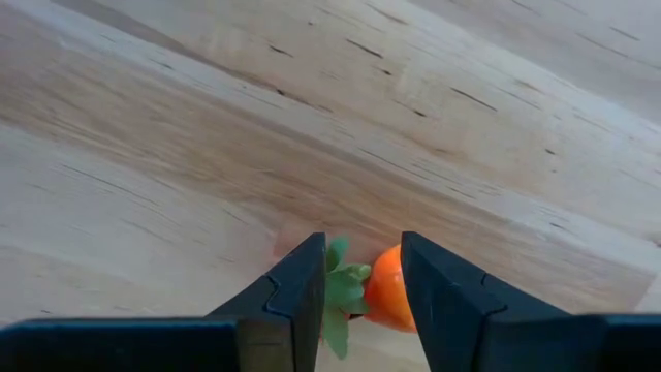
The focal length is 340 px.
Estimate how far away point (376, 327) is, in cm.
14.4
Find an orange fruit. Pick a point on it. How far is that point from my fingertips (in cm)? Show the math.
Where the fingertips would meet: pixel (369, 243), depth ~ 10.9 cm
Orange fruit: pixel (386, 300), depth ~ 11.9 cm
Forward = object depth - fingertip depth = 11.9 - 10.9 = 1.0 cm
Right of the fingertips ~ 0.7 cm
Down from the fingertips ~ 2.2 cm
Straight-line distance = sqrt(forward**2 + right**2 + down**2) = sqrt(1.0**2 + 0.7**2 + 2.2**2) = 2.5 cm
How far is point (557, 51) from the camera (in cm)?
12.4
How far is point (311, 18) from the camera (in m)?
0.114
